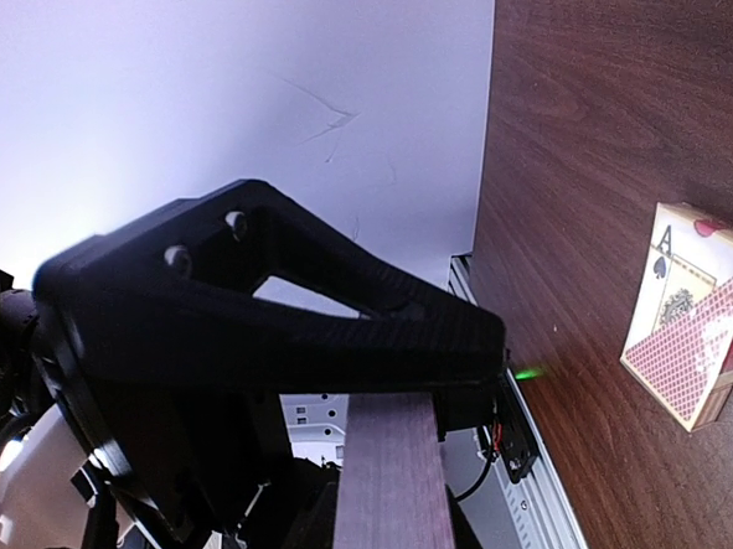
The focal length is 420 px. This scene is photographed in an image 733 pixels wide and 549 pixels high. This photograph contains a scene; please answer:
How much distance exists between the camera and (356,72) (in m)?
0.432

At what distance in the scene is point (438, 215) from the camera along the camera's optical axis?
55.2 cm

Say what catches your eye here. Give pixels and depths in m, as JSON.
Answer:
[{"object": "flat card", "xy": [392, 493], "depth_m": 0.069}]

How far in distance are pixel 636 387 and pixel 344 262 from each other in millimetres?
219

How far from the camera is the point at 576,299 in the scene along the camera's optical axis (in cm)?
28.3

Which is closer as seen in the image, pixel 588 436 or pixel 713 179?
pixel 713 179

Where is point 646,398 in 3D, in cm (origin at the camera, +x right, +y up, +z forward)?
(16.5, -7.3, 20.3)

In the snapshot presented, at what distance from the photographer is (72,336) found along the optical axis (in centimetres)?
6.3

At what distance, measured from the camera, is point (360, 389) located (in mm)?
72

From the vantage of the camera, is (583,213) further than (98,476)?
Yes

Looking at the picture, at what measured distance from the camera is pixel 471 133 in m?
0.472

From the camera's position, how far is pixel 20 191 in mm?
468

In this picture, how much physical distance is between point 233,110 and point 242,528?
44.1 cm

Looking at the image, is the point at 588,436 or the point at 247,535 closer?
the point at 247,535

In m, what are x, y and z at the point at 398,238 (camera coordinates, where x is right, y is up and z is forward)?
(0.044, 0.049, 0.574)

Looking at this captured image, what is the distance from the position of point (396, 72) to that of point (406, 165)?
0.117 m

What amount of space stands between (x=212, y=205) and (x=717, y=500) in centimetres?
24.9

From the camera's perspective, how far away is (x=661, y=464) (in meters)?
0.183
